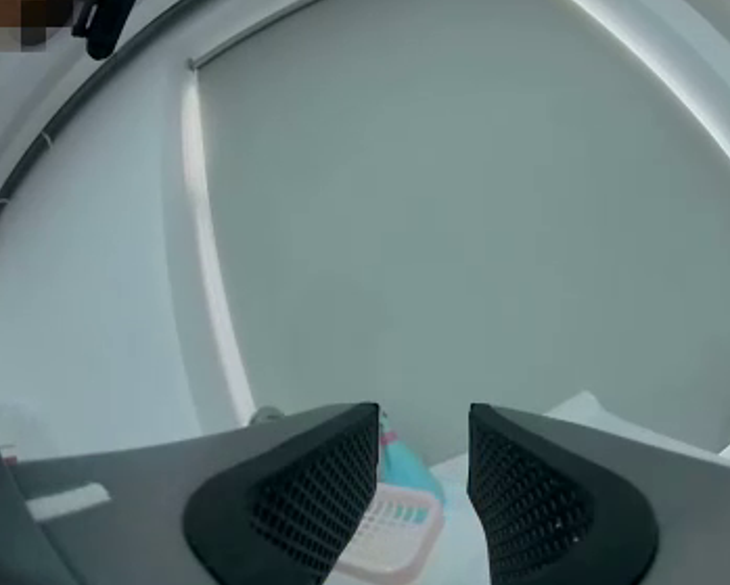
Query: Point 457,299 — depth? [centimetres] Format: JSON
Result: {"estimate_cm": 71.7}
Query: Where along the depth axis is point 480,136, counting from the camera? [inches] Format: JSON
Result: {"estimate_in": 30.0}
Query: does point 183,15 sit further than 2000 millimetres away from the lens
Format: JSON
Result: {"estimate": false}
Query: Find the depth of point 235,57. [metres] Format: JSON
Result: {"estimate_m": 1.135}
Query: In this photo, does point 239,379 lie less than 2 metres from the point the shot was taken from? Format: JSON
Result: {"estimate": true}
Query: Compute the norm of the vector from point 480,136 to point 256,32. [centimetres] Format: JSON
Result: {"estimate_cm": 116.2}
